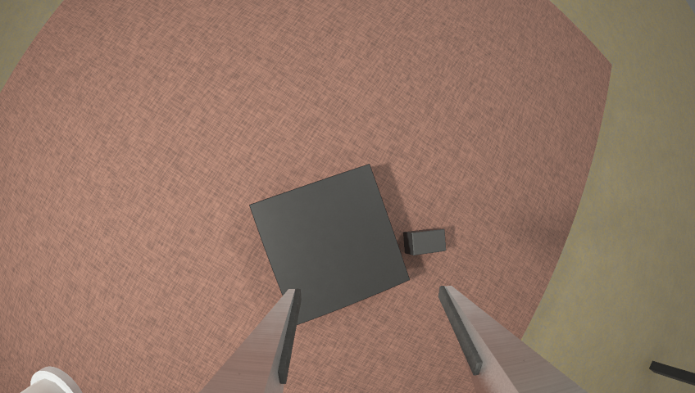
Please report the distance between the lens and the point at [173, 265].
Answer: Around 0.327 meters
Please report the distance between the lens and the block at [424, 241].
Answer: Around 0.351 meters
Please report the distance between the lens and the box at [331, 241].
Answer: Around 0.322 meters
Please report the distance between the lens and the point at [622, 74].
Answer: Around 1.552 meters
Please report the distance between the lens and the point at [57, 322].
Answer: Around 0.289 meters
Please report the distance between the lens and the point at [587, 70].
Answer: Around 0.465 meters
